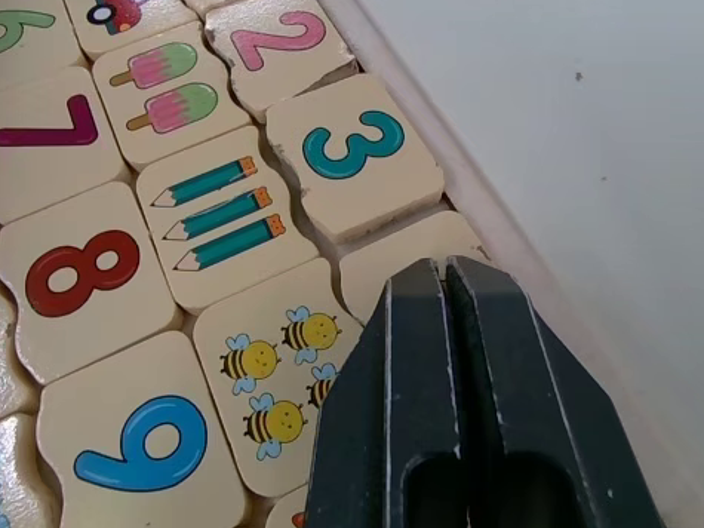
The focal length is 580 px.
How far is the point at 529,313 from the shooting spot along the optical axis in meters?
0.080

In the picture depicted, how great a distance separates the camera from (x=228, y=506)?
9.1 centimetres

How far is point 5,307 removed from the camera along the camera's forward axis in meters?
0.109

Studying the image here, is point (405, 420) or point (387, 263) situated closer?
point (405, 420)

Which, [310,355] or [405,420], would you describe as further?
[310,355]

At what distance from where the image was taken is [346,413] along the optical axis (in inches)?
2.59

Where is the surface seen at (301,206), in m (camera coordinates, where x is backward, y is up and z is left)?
(-0.113, 0.011, 0.010)

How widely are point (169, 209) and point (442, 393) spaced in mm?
73

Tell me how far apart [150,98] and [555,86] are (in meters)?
0.090

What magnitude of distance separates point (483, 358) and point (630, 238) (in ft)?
0.188

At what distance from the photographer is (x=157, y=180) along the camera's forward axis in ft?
0.387

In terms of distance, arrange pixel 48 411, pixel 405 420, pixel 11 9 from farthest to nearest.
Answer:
pixel 11 9 > pixel 48 411 > pixel 405 420

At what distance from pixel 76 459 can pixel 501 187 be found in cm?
9.0

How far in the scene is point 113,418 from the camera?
3.87 inches

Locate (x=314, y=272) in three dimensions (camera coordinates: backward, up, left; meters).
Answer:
(-0.107, -0.001, 0.007)

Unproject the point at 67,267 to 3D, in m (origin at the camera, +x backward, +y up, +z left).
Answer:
(-0.111, -0.001, 0.053)

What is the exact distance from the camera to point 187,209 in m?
0.115

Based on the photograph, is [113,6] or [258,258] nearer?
[258,258]

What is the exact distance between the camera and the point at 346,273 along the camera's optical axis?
0.106 meters

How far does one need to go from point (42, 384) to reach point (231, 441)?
3.5 centimetres

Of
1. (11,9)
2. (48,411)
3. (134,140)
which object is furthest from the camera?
(11,9)

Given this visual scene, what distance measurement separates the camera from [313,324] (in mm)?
103
